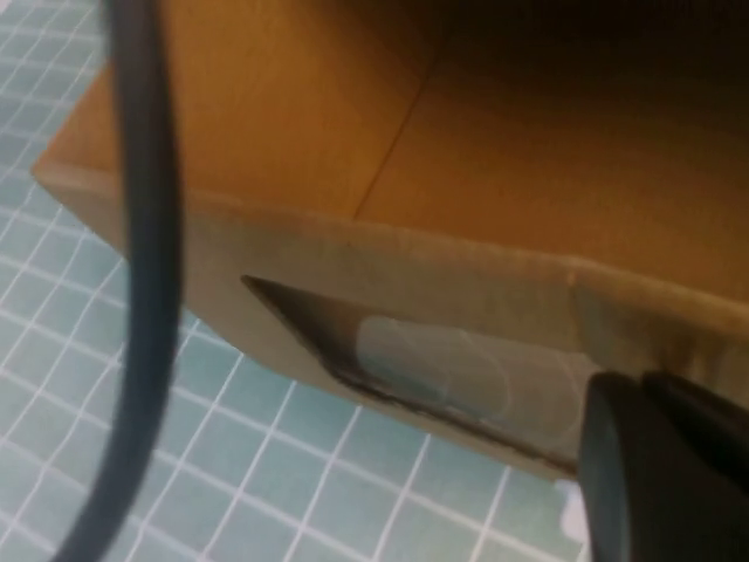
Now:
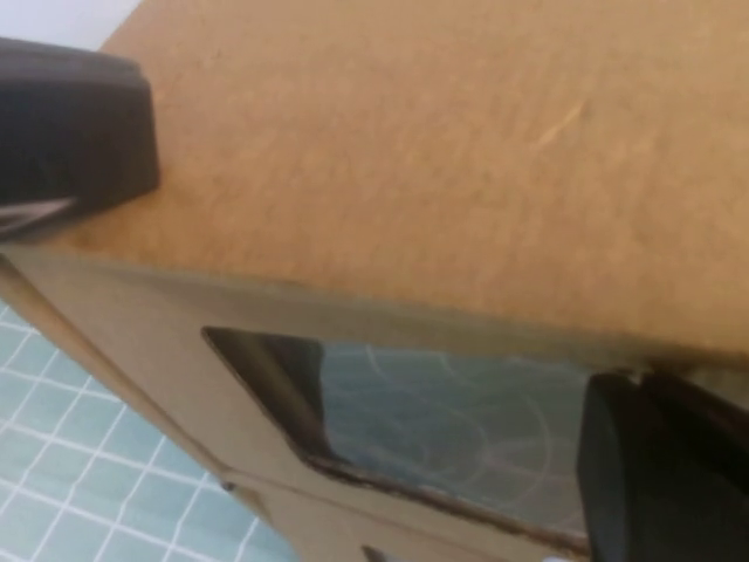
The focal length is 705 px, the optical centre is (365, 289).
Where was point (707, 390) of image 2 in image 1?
on the gripper
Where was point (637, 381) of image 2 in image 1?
on the gripper
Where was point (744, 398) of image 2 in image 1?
on the gripper
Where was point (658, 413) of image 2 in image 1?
on the gripper
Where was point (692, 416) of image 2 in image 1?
on the gripper
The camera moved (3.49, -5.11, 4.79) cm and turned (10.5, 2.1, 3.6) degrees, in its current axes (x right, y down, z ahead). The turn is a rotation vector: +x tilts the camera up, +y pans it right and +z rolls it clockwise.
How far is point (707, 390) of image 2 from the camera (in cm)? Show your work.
Same point in image 1: it moves with the camera, so can't triangulate
Depth by eye ≈ 10.0 cm
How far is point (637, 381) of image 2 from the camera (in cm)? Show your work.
Same point in image 1: it moves with the camera, so can't triangulate
Depth by eye ≈ 10.5 cm
